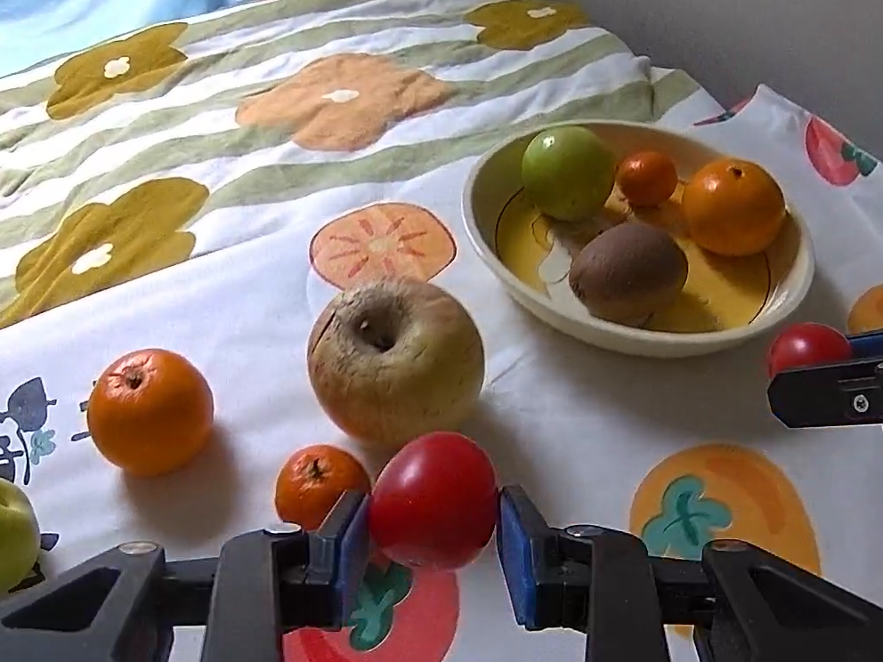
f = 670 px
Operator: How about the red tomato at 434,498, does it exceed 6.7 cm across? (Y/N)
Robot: N
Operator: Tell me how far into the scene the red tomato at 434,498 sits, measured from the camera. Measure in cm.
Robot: 13.9 cm
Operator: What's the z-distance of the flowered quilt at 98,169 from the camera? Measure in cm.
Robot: 79.1 cm
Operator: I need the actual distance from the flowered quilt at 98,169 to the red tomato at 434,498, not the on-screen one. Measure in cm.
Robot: 84.4 cm
